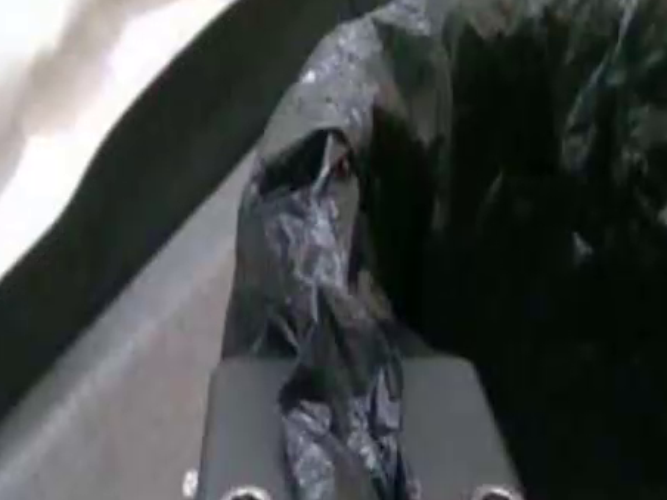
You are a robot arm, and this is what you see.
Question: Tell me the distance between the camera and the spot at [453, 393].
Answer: 119 mm.

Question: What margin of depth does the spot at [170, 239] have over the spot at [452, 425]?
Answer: 300 mm.

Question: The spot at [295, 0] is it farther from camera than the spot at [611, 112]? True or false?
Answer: True.

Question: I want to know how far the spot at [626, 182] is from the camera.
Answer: 195 mm.

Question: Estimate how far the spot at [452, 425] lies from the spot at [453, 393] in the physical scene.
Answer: 7 mm.

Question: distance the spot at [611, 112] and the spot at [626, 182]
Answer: 14 mm.

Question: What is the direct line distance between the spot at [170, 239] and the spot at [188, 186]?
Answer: 25 mm.

